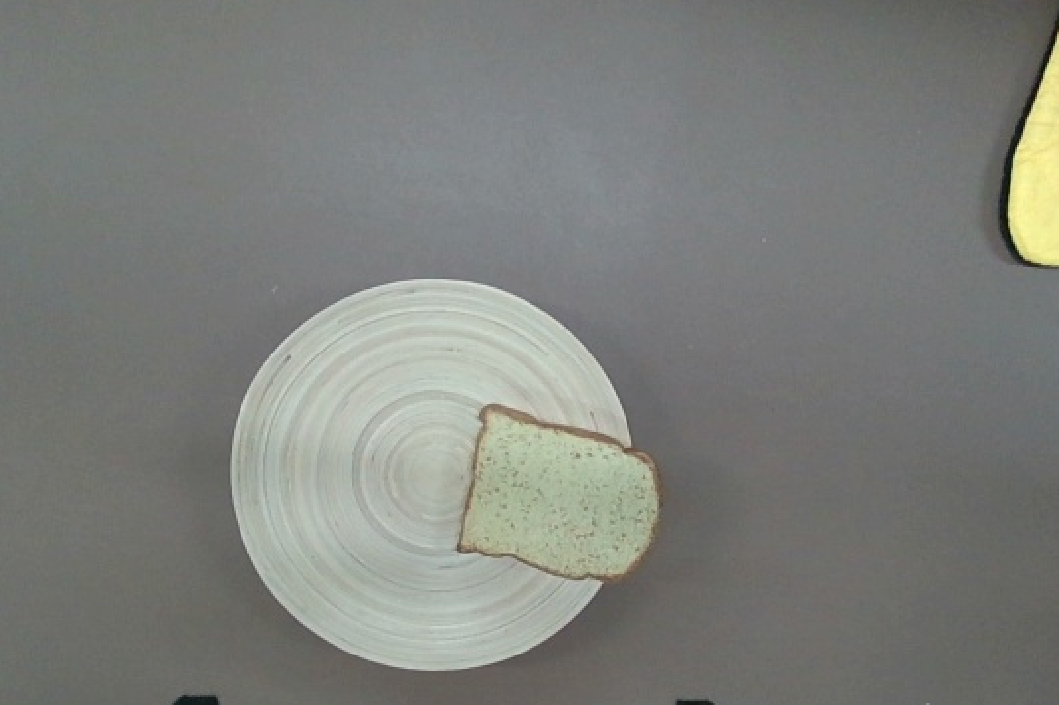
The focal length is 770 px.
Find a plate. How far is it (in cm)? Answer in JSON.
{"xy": [359, 420], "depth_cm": 58.6}
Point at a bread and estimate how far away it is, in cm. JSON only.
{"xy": [561, 500], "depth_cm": 56.3}
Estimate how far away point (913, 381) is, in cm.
59.4
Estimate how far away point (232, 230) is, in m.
0.58
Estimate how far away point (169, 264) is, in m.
0.58
